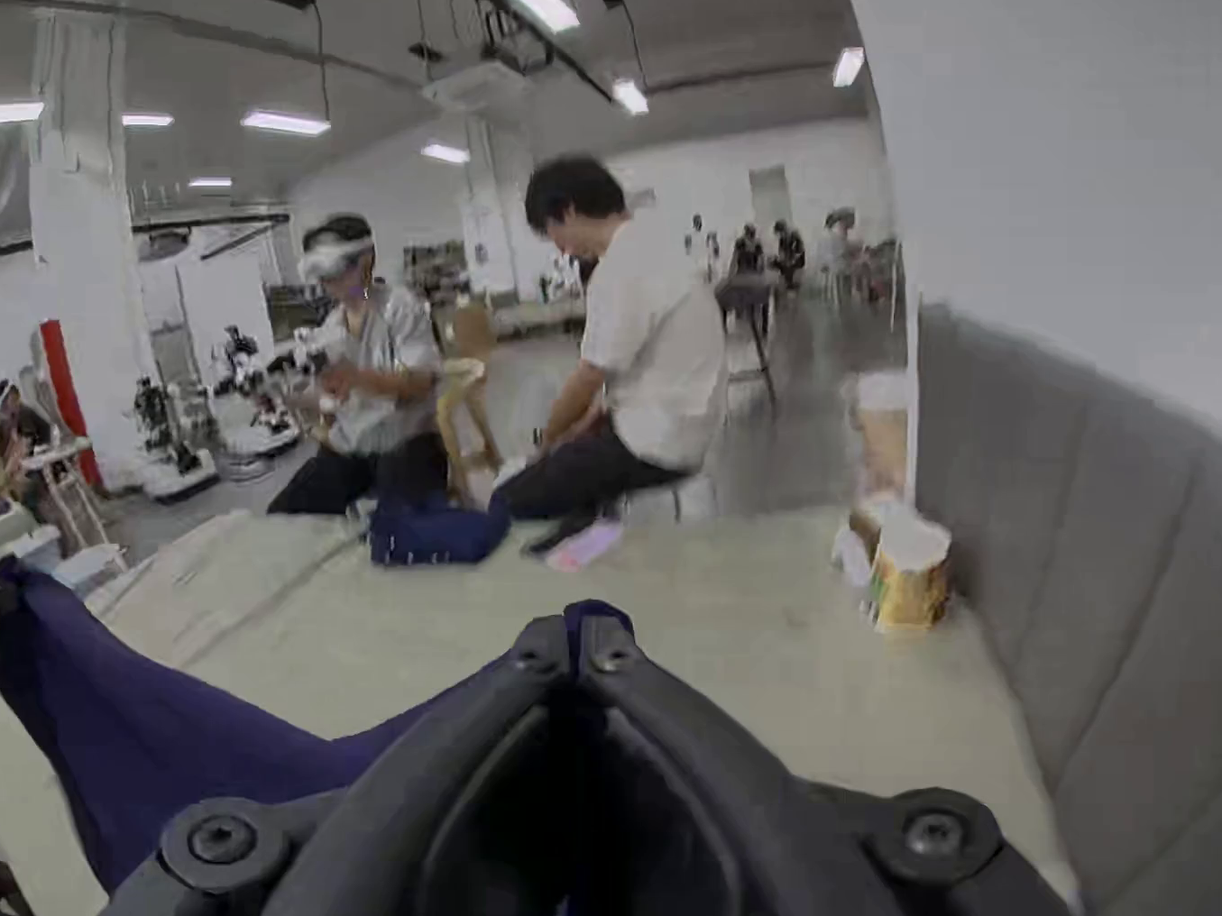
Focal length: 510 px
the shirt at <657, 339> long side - 20in
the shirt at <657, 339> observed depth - 42in
